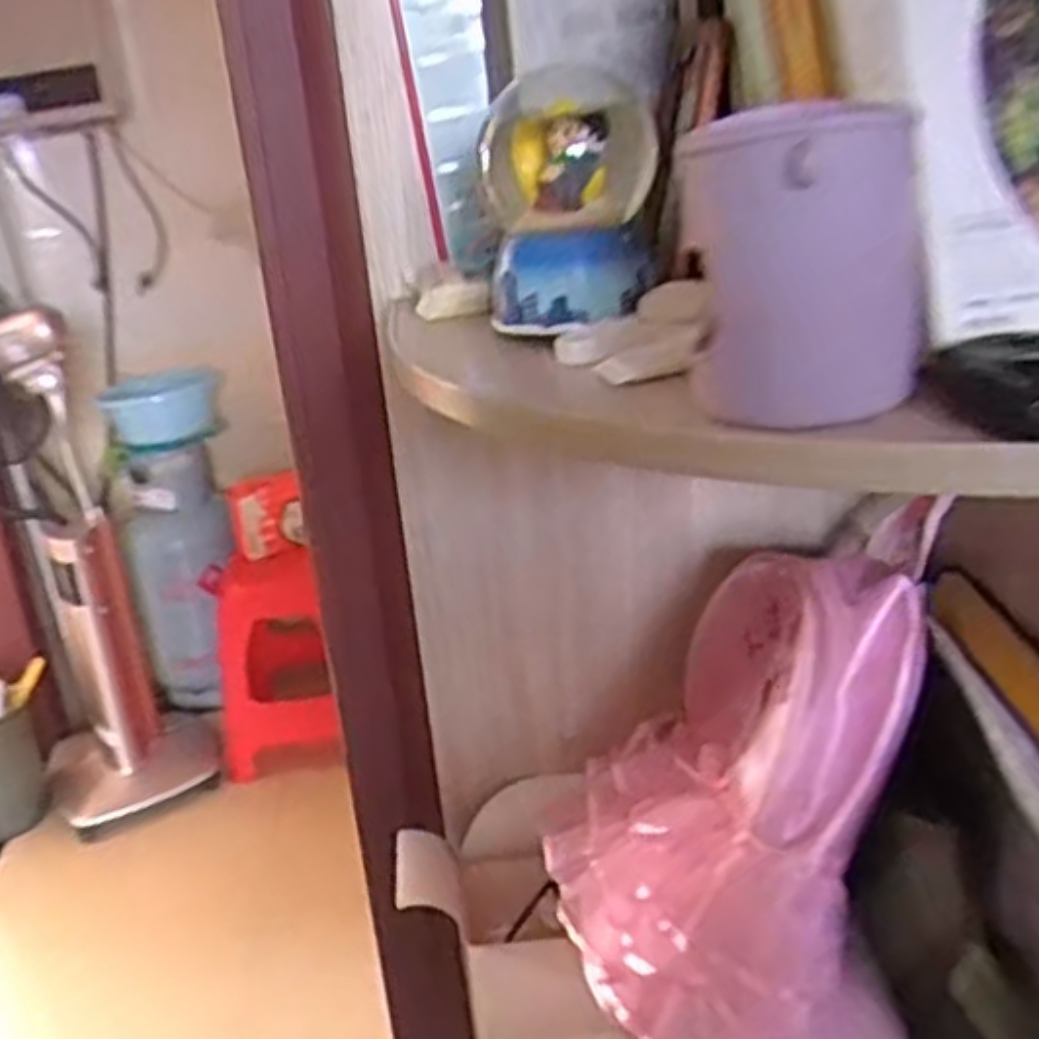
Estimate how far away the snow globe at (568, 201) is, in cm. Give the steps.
Edge pixels: (557, 64), (557, 335)
Real span ≈ 14.9 cm
Span in the image = 335 - 64 = 271 px
Focal length ≈ 1160 px
Distance = focal length * real span / span in the image = 1160 * 14.9 / 271 = 63.8 cm
